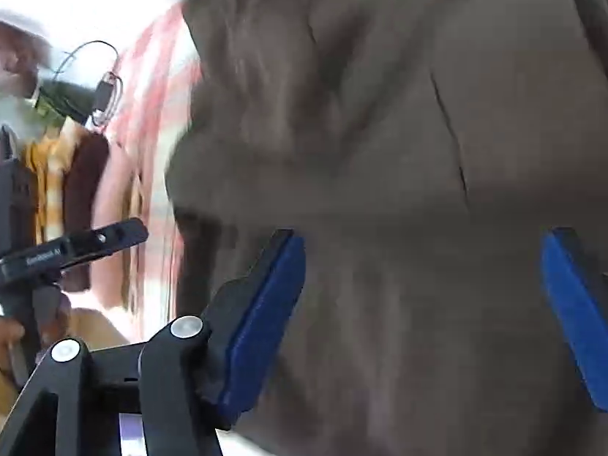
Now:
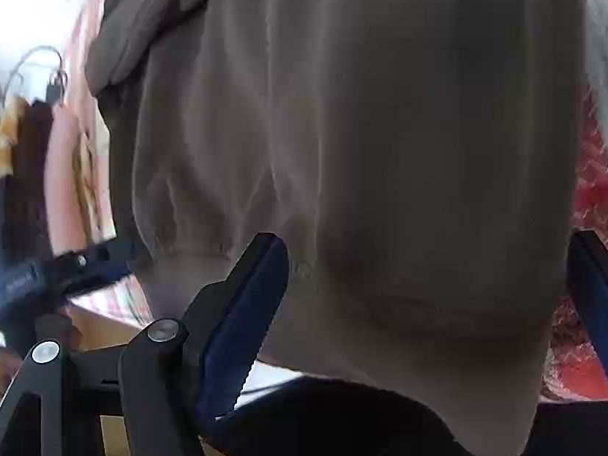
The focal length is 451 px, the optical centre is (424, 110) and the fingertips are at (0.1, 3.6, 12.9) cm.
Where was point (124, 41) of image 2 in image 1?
[217, 197]
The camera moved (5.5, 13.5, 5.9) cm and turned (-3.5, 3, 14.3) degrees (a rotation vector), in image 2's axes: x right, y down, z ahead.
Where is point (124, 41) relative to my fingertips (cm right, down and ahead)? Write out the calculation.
In image 1: (217, 197)
Lens distortion: too large to triangulate
Depth by eye ≈ 26.3 cm
Right of the camera ≈ -21.1 cm
Down from the camera ≈ -4.9 cm
From the fingertips = (right, down, depth) - fingertips = (-21.1, -4.9, 26.3) - (0.1, 3.6, 12.9) = (-21.2, -8.5, 13.4) cm
Is that point where the fingertips would close? no
